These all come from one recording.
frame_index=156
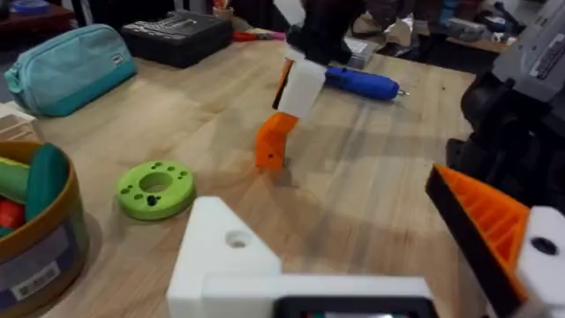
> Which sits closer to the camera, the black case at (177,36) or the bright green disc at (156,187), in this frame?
the bright green disc
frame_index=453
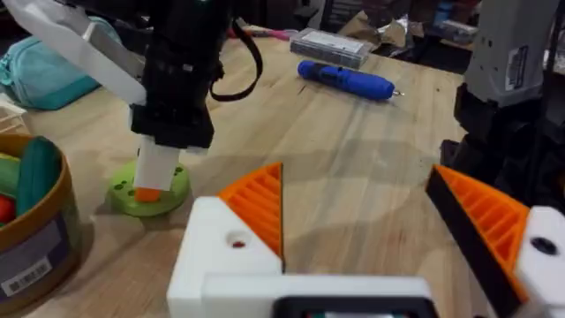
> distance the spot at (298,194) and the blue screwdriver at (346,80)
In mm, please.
approximately 341 millimeters
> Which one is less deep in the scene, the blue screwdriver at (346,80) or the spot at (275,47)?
the blue screwdriver at (346,80)
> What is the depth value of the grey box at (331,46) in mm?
approximately 798 millimeters
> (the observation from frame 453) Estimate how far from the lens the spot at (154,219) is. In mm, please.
approximately 356 millimeters
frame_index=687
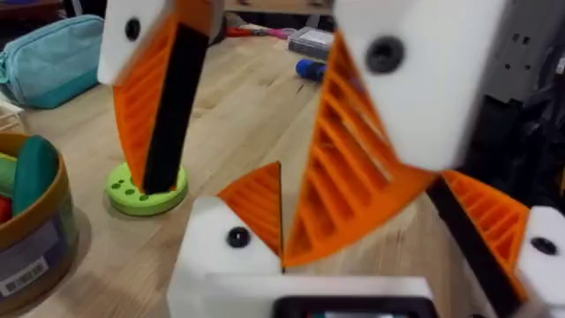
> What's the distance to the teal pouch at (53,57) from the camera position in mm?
approximately 498 millimeters
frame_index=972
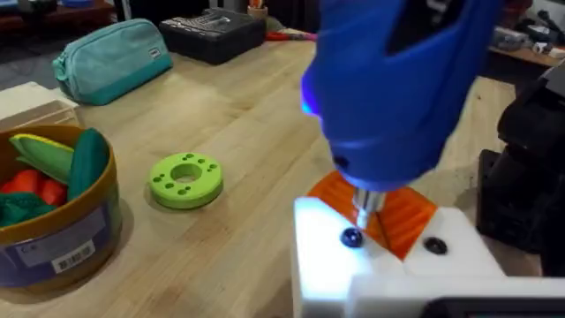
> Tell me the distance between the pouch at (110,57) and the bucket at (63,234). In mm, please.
approximately 397 millimeters
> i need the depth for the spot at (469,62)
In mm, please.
approximately 102 millimeters
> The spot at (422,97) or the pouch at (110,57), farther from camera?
the pouch at (110,57)
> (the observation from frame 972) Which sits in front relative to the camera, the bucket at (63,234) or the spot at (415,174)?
the spot at (415,174)
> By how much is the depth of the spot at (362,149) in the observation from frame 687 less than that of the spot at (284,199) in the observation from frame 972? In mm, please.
294 millimeters
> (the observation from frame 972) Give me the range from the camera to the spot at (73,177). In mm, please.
approximately 273 millimeters
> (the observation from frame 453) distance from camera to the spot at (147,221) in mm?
approximately 354 millimeters
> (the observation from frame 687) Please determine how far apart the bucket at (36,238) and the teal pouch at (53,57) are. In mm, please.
approximately 380 millimeters
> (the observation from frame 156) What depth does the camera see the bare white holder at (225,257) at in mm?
approximately 123 millimeters
